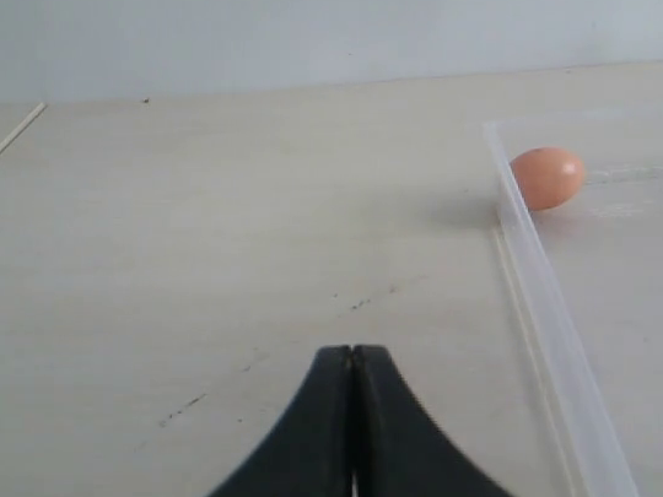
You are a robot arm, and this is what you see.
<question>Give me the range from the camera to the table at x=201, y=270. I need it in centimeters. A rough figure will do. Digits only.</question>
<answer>37</answer>
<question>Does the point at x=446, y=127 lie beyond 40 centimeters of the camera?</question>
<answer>yes</answer>
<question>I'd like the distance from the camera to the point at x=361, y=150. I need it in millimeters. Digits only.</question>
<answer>470</answer>
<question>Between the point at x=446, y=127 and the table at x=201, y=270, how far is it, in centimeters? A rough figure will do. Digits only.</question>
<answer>24</answer>
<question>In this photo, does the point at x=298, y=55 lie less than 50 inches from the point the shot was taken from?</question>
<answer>yes</answer>
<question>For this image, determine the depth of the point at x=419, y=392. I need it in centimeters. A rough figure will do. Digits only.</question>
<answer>28</answer>
